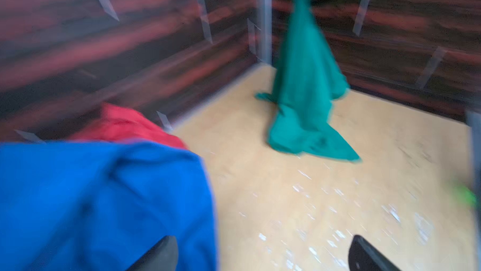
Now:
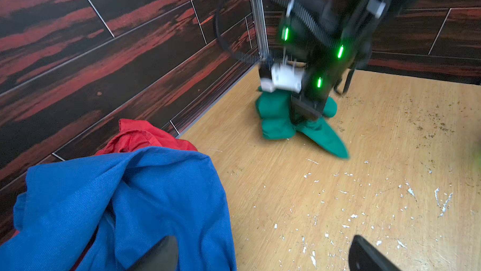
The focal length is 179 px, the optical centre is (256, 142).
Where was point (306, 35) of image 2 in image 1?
moved
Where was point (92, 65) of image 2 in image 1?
[88, 44]
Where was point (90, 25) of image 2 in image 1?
[95, 5]
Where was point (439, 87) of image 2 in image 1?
[426, 120]
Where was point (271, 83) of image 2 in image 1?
moved
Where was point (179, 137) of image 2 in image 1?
[171, 132]
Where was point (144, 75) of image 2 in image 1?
[142, 63]
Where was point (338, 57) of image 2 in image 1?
moved
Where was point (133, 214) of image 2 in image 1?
[113, 210]
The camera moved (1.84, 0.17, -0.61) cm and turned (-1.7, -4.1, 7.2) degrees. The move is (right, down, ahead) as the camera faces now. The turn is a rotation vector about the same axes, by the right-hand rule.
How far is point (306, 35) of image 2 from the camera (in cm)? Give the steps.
Match in image 1: it moved, so can't triangulate
Depth by eye ≈ 25.9 cm
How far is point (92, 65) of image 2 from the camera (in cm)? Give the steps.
Match in image 1: (88, 44)
Lens distortion: small, but non-square pixels can throw off triangulation
Depth by eye ≈ 35.1 cm
